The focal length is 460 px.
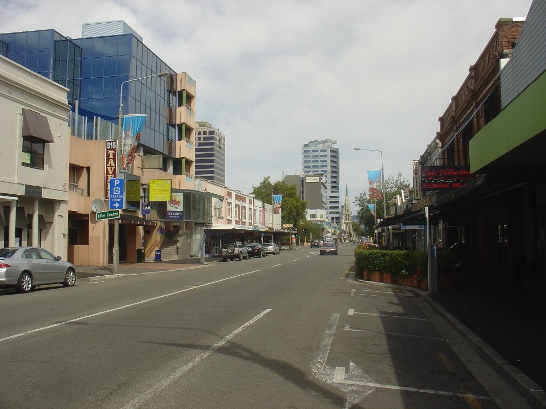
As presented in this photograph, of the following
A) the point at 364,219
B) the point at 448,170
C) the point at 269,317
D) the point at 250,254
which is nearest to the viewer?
the point at 269,317

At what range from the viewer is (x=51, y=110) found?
23.4m

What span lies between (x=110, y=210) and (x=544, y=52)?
20.2 meters

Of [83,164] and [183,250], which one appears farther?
[183,250]

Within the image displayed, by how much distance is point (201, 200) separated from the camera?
40.3 metres

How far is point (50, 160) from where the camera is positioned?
23.3 metres

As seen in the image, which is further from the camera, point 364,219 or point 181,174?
point 364,219

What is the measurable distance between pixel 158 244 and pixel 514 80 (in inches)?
1219

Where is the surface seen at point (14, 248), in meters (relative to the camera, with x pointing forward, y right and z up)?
(15.15, -8.44, -1.44)

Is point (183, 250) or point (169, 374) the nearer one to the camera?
point (169, 374)

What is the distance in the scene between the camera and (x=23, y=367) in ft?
20.1

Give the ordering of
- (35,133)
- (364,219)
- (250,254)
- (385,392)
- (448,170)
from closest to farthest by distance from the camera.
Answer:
(385,392)
(448,170)
(35,133)
(250,254)
(364,219)

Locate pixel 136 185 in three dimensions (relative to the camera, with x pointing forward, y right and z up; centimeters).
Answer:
(3105, -916, 125)

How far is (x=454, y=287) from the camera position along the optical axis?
16281 mm

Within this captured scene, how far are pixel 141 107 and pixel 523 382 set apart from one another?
38.9 meters

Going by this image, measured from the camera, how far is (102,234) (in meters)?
28.6

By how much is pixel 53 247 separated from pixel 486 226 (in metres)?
21.3

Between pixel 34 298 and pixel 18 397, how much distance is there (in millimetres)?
9703

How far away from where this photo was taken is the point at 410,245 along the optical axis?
4875cm

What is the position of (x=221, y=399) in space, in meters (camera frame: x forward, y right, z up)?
(5.03, -0.56, -2.12)

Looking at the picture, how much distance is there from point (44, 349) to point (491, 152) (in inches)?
346

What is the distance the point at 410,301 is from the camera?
13977mm

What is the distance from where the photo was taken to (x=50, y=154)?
2328 centimetres
